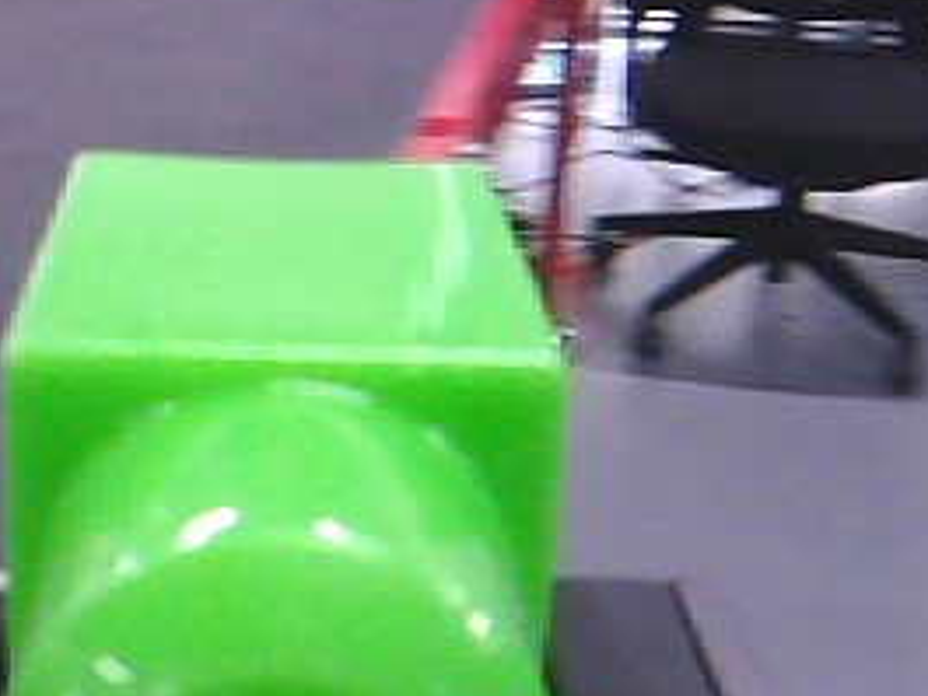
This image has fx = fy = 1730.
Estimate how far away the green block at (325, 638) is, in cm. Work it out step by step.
Real span ~ 2.9 cm
Opposite edges: (6, 636), (549, 641)
Apparent span = sqrt((549 - 6)**2 + (641 - 636)**2) = 543 px
Depth = focal length * real span / apparent span = 1730 * 2.9 / 543 = 9.2 cm
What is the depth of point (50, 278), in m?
0.109
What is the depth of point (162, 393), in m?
0.099
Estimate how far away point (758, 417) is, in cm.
293.0
